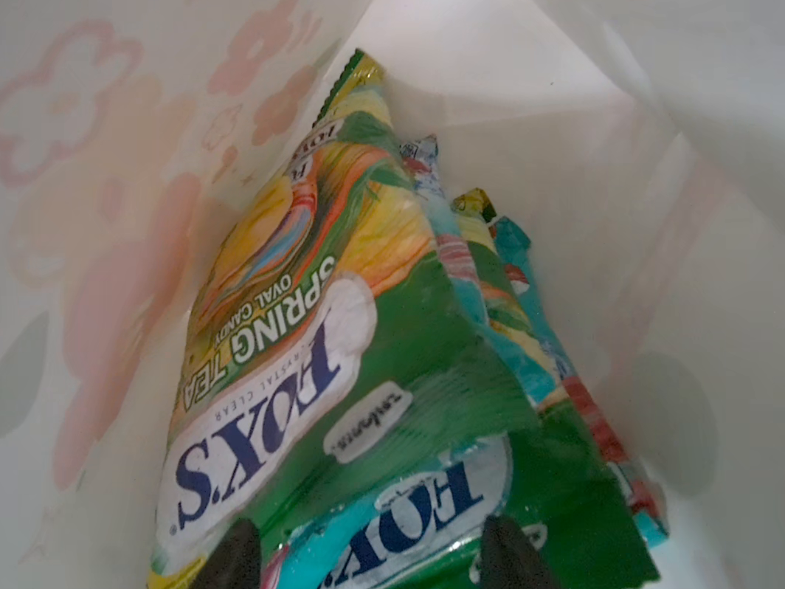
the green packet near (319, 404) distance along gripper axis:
2 inches
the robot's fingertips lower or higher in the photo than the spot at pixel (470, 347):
lower
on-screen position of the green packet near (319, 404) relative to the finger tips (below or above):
above
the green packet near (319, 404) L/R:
left
